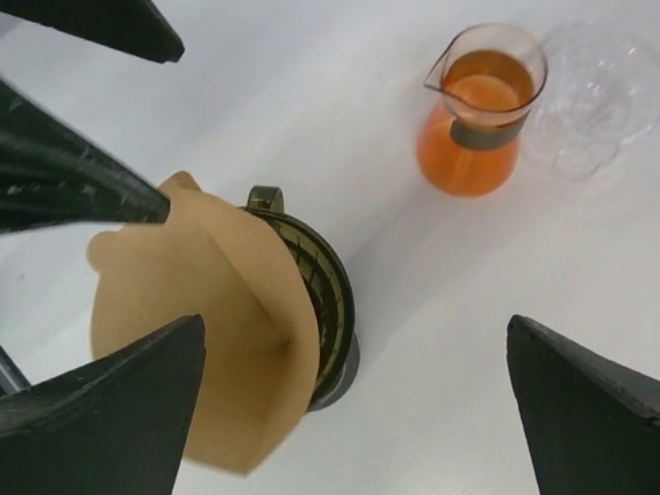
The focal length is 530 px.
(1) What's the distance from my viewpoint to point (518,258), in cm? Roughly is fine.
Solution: 44 cm
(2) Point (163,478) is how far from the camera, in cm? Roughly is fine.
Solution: 12 cm
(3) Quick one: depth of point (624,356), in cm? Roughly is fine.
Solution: 41 cm
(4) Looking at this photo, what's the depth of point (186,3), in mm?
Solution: 555 mm
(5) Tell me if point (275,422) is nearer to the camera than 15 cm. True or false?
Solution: false
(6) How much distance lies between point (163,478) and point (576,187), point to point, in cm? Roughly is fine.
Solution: 44 cm
